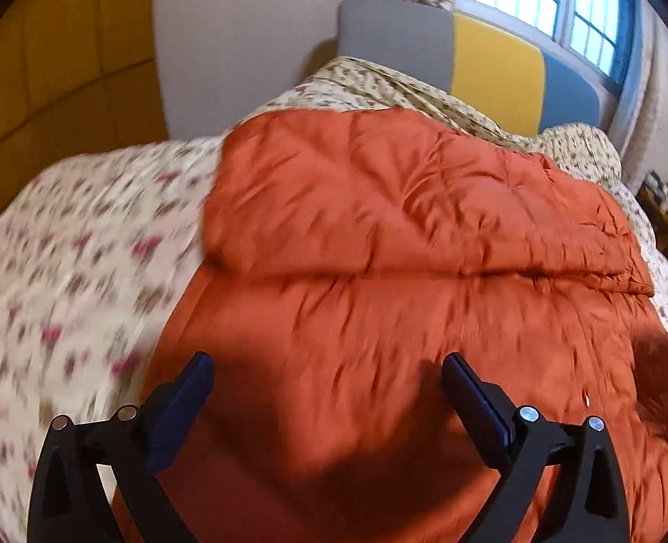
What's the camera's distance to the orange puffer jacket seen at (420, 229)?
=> 15.6 centimeters
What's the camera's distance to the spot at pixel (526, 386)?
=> 10.1 centimeters
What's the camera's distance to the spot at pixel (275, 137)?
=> 18.8 centimeters
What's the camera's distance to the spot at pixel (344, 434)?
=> 10.1 centimeters
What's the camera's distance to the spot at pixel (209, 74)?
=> 103.4 centimeters
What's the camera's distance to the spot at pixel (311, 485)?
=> 8.8 centimeters
